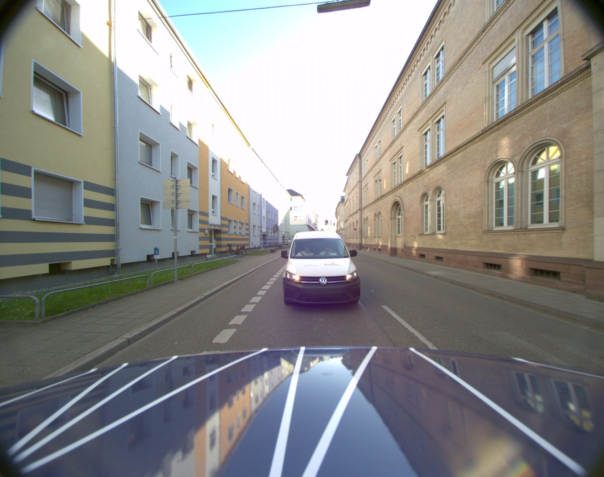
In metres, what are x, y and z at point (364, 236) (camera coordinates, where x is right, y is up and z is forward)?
(8.67, 0.69, 30.00)

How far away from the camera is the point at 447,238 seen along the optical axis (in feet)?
36.7

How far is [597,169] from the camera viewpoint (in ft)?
16.3

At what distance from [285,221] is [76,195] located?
39.6m

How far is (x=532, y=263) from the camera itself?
6.77 meters

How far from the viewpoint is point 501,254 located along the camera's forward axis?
7975 mm

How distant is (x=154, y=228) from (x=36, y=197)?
14.4 feet

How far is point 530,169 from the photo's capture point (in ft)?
23.2

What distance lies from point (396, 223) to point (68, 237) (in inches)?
790

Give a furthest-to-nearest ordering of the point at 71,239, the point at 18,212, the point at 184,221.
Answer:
the point at 184,221 → the point at 71,239 → the point at 18,212

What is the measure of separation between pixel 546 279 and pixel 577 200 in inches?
98.2

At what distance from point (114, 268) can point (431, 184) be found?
16.0 m

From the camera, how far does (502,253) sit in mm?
7944

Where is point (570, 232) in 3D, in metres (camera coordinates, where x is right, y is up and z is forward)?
(7.33, 0.23, 5.82)

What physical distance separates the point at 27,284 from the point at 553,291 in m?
14.3

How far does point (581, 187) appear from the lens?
18.3 ft

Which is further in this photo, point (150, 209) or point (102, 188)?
point (150, 209)

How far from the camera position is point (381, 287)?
7467 millimetres

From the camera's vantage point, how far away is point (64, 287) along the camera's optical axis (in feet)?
20.7

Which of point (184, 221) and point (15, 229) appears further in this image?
point (184, 221)

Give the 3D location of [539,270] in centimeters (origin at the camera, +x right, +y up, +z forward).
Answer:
(729, -90, 655)

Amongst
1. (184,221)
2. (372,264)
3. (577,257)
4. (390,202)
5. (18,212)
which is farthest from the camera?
(390,202)
